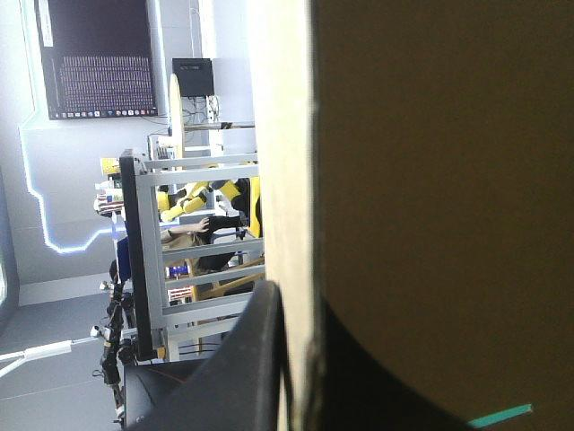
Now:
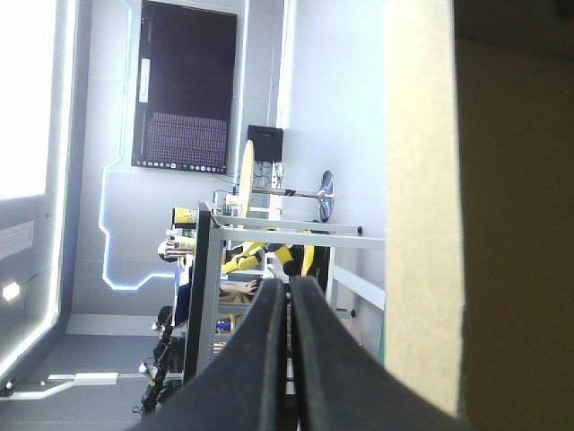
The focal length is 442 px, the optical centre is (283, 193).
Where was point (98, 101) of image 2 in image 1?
out of view
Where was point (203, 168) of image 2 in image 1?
[130, 112]
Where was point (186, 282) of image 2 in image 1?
[125, 236]
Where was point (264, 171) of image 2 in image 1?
[197, 106]
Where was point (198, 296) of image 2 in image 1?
[136, 250]
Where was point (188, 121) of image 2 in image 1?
[105, 62]
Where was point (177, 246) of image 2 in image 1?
[110, 200]
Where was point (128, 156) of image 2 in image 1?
[44, 110]
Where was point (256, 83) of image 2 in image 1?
[173, 11]
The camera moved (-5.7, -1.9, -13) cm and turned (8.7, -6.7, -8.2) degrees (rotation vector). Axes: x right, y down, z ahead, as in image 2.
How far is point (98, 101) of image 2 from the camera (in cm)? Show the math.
Same point in image 1: out of view, so can't triangulate
Depth by eye ≈ 634.2 cm
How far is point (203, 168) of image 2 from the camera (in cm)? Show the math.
Same point in image 1: (130, 112)
Lens distortion: small
Corrected for the turn = (130, 112) rotated by (-8.7, 6.7, 8.2) degrees = (196, 165)
Disparity in x = 196 - 203 = -7 px, too small to triangulate
Depth by eye ≈ 655.0 cm
